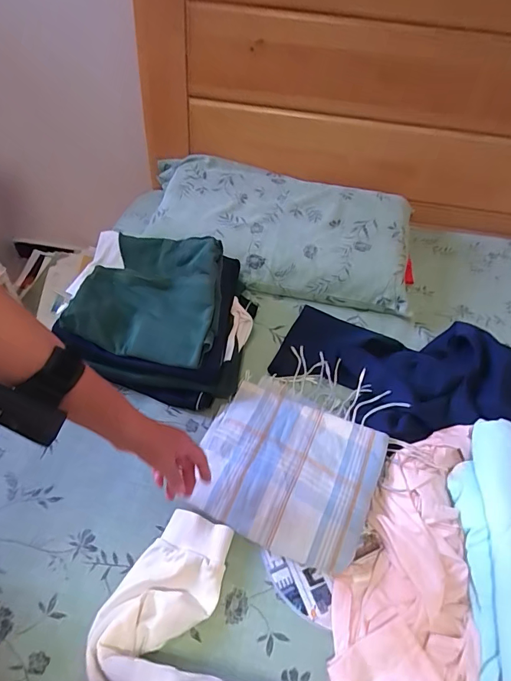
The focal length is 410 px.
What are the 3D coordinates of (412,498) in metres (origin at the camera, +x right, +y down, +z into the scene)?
(0.233, 0.234, 0.604)

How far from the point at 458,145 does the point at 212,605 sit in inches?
38.24

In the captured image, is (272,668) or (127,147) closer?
(272,668)

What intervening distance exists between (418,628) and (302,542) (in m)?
0.172

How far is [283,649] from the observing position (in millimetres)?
521

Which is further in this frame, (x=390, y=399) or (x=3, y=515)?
(x=390, y=399)

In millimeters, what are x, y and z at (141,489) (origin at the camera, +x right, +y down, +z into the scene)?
(-175, 230, 629)

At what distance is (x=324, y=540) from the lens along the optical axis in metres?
0.562

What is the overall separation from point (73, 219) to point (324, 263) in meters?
1.003

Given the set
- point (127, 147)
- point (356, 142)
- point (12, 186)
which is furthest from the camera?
point (12, 186)

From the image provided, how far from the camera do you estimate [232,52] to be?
0.782 metres

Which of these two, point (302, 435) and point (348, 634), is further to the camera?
point (302, 435)

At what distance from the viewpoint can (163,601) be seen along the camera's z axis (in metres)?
0.519

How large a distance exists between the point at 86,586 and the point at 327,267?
0.680m

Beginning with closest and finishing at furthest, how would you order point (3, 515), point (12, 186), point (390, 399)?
point (3, 515) → point (390, 399) → point (12, 186)

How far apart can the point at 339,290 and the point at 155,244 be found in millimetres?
385

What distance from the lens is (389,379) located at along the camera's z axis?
743 mm

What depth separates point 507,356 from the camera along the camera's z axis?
0.756m

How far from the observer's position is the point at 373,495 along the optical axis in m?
0.625

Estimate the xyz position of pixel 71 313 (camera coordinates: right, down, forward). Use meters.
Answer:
(-0.304, -0.044, 0.673)

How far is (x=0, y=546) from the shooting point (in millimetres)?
574

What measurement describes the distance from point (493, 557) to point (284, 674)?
1.020ft

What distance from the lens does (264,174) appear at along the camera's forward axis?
0.965 metres
